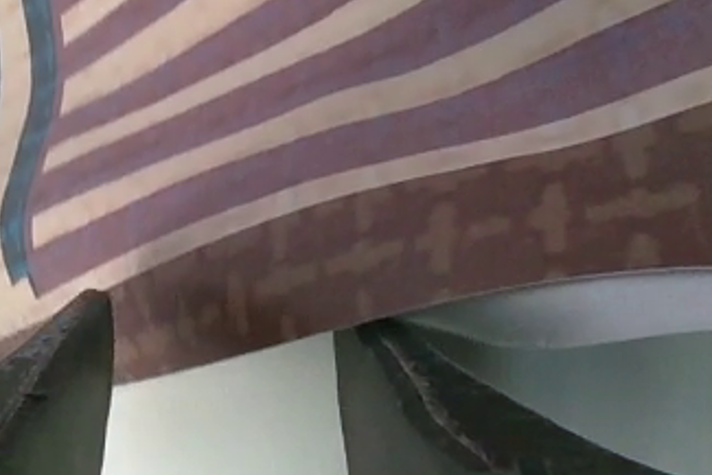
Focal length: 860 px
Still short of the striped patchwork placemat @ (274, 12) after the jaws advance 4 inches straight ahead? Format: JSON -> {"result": false}
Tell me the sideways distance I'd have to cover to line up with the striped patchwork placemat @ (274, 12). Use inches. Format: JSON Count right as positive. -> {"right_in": 0.4}
